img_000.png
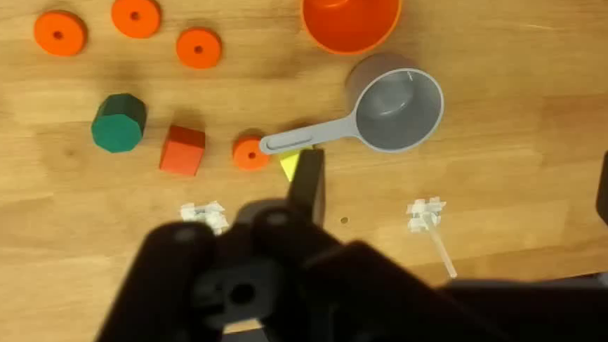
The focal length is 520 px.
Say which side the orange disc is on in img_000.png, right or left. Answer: left
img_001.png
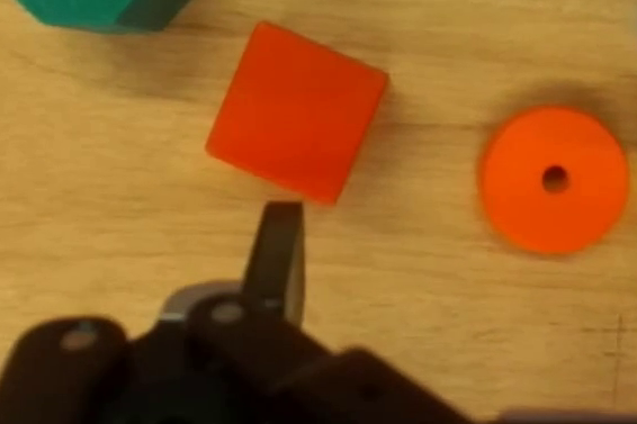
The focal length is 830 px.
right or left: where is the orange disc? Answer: right
